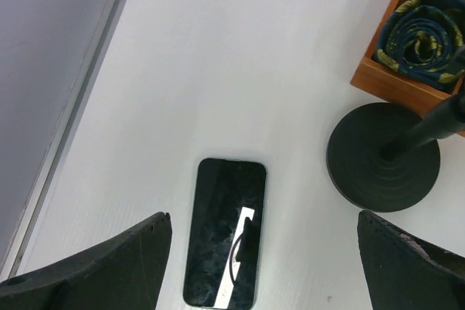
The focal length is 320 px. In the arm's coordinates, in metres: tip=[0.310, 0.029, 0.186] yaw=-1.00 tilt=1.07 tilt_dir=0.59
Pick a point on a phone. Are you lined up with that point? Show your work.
Phone: at (224, 242)
Spot straight below the gripper: (271, 229)
Error right in the image ≈ -0.046 m
Error up in the image ≈ -0.012 m
Image right, in the arm's axes = (cos(yaw), sin(yaw)) = (cos(-1.00), sin(-1.00)) = (0.540, -0.841)
Image up, in the arm's axes = (-sin(yaw), cos(yaw)) = (0.841, 0.540)
Move = error right × image right + error up × image up = -0.046 × (0.540, -0.841) + (-0.012) × (0.841, 0.540) = (-0.035, 0.032) m
New position = tip + move = (0.310, 0.029) + (-0.035, 0.032) = (0.275, 0.061) m
Length of the move = √((-0.035)² + 0.032²) = 0.047 m
Lined up (within 0.02 m)? 0.047 ≥ 0.02, so no
